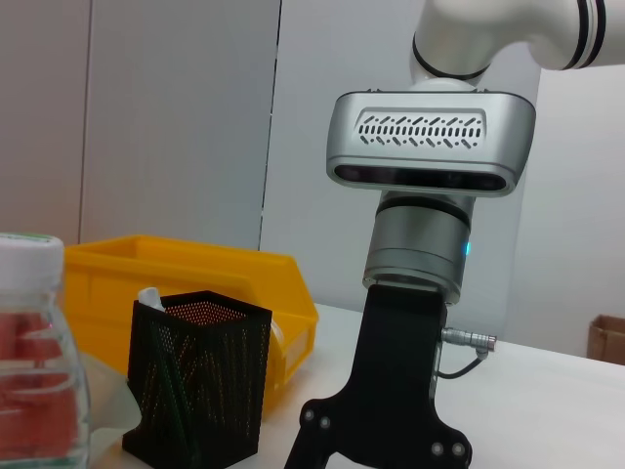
Q1. How far is the spot at <304, 367> to the spot at <345, 297>?
A. 17 cm B. 33 cm
A1. B

Q2. Depth estimate for the spot at <52, 173>, please.
A. 85 cm B. 58 cm
A2. B

Q3. How far is the spot at <335, 49> beyond the spot at <279, 439> as seen from the camera?
A. 89 cm B. 45 cm
A3. B

Q4. How far does the camera sit from the spot at <190, 245>?
A. 44 cm B. 31 cm C. 64 cm
A4. C

Q5. Give the range difference of the spot at <345, 297> relative to the spot at <304, 367>.
A. 67 cm B. 143 cm C. 303 cm D. 32 cm
A5. D

Q6. Depth estimate for the spot at <551, 138>, please.
A. 468 cm B. 248 cm
A6. B

Q7. Please give distance of the spot at <52, 173> from the spot at <279, 439>.
A. 67 cm B. 16 cm C. 33 cm
A7. C

